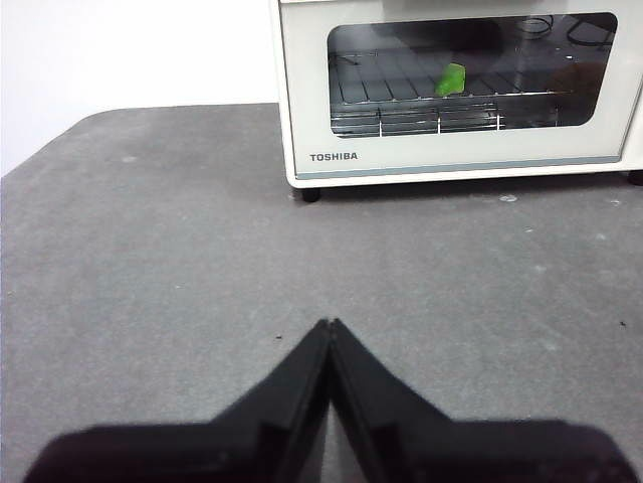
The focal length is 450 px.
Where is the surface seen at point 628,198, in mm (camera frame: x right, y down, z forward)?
(272, -40, 417)

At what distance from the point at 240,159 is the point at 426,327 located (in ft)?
1.100

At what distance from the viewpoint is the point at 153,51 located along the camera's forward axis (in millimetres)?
697

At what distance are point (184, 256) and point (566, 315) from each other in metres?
0.287

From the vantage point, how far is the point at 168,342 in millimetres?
296

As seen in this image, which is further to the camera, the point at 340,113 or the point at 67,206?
the point at 67,206

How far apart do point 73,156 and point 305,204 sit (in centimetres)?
33.2

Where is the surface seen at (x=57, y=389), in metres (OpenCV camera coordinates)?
(-0.159, 0.086, 0.268)

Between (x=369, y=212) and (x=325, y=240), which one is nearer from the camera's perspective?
(x=325, y=240)

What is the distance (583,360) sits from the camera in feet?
0.876

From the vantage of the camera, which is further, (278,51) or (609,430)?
(278,51)

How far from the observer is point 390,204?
0.433m

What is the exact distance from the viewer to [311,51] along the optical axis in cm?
34.8

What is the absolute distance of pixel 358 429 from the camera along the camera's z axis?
0.082 metres

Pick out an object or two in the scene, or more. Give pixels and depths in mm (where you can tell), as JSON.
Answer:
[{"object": "oven", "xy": [453, 90], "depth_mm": 377}, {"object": "wire rack", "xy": [422, 106]}]

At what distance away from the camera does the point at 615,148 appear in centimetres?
40.2

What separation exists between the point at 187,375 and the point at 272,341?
0.054 meters

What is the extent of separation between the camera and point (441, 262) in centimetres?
35.2
